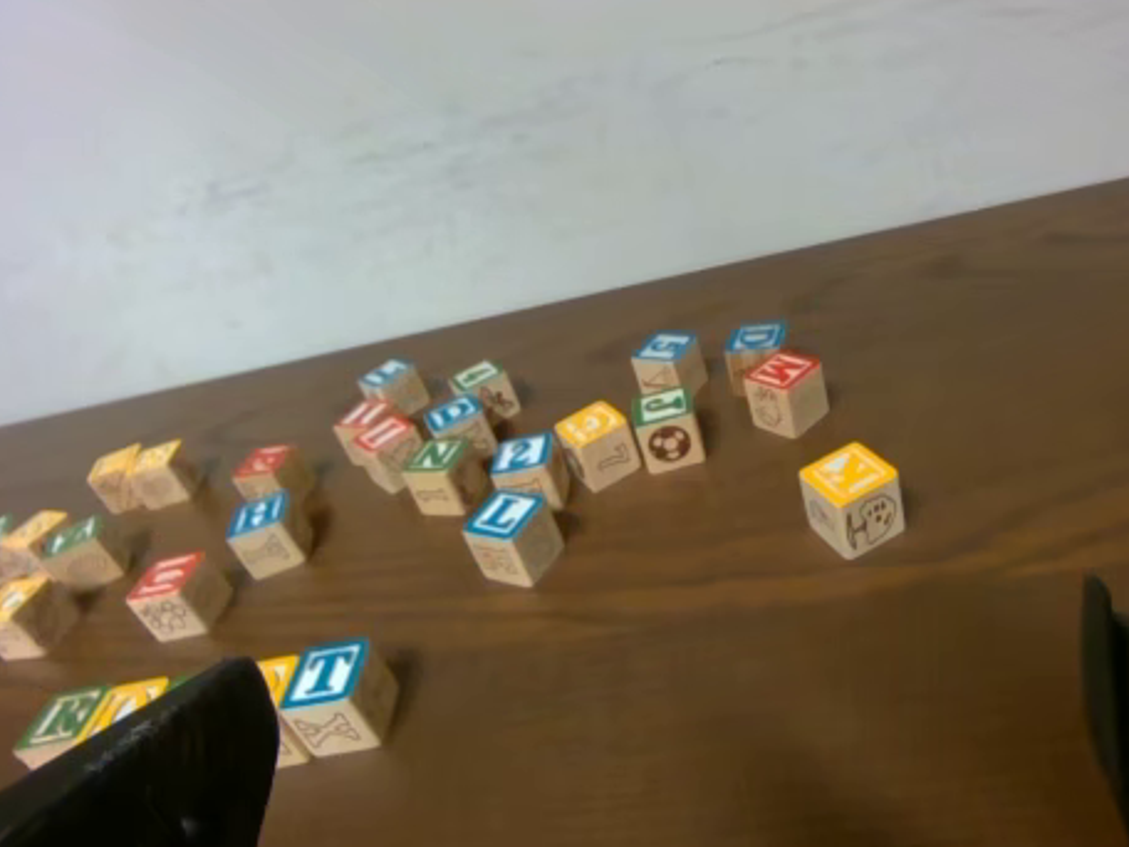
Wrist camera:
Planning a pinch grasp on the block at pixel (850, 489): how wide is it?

Around 1.6 inches across.

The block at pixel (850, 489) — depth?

Looks like 12.4 inches.

